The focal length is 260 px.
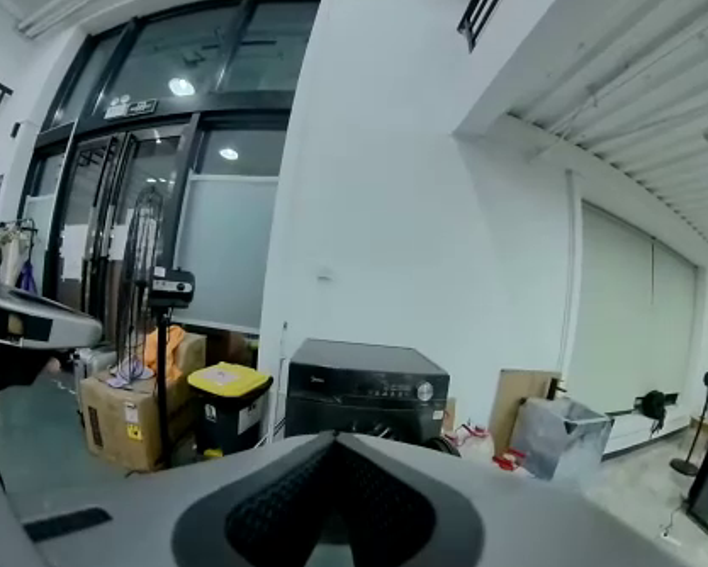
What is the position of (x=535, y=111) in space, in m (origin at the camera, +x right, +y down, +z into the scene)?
(1.361, -1.314, 1.544)

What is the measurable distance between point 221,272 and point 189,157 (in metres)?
1.041

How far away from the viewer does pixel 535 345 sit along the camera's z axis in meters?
1.696

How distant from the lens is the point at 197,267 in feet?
6.065

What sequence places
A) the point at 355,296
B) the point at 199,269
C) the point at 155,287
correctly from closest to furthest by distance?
the point at 155,287 < the point at 355,296 < the point at 199,269

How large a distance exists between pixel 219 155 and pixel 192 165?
0.249m

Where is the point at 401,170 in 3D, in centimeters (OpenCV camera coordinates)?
(31.9, -75.4, 165.6)

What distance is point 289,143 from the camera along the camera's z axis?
62.96 inches

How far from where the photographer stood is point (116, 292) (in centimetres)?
176.1

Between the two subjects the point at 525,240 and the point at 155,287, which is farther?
the point at 525,240

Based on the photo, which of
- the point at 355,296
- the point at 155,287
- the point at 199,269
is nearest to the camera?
the point at 155,287

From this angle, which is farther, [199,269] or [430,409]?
[199,269]

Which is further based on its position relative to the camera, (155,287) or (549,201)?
(549,201)

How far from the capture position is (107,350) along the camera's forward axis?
1.245 metres

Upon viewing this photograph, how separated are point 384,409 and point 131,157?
2931mm

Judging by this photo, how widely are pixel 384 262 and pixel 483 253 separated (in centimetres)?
69.6

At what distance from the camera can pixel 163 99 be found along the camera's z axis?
1.765 m

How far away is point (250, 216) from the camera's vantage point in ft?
6.185

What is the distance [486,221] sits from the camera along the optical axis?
66.55 inches

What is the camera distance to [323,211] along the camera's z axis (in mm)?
1607

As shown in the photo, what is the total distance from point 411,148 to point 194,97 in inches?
75.58

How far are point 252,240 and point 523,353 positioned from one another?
87.31 inches

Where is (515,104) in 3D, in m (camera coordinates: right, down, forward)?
(1.189, -1.337, 1.552)
